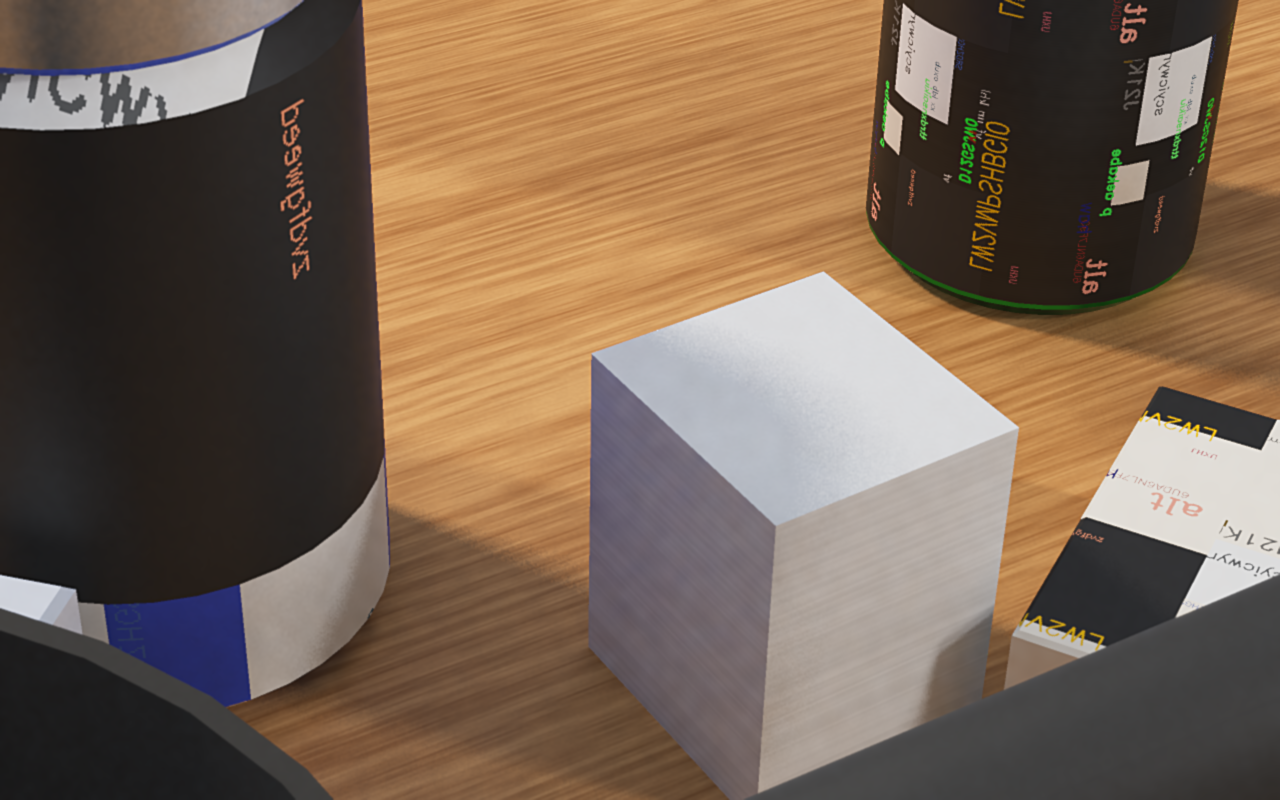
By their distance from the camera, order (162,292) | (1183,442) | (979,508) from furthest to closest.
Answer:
(1183,442)
(979,508)
(162,292)

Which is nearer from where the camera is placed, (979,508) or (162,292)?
(162,292)

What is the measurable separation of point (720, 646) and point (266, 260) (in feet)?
0.282

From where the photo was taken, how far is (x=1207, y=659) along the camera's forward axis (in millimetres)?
240

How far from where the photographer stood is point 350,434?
1.228ft

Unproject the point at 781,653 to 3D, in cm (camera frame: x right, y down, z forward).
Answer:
(2.0, 3.6, 35.2)

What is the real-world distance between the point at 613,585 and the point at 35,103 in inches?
4.75

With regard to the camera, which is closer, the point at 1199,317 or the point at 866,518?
the point at 866,518

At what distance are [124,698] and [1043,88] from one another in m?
0.245

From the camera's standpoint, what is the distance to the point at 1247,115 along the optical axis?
0.546 meters

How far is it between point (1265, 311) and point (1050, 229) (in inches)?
2.00

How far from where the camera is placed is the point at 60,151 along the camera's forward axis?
0.320 metres

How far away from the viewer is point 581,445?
0.446 metres

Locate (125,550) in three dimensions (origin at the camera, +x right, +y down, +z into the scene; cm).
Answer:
(-7.4, 2.2, 35.9)

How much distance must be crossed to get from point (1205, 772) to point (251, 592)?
175 mm

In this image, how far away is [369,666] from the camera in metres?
0.398

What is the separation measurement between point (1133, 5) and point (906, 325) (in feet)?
0.251

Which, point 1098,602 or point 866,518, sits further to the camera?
point 1098,602

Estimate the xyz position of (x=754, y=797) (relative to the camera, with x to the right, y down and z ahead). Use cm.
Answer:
(1.1, 3.8, 23.9)

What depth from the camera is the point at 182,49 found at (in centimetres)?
31.9

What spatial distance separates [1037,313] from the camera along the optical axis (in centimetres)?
48.1

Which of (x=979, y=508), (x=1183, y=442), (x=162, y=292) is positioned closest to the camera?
(x=162, y=292)

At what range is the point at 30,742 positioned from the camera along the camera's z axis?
270mm
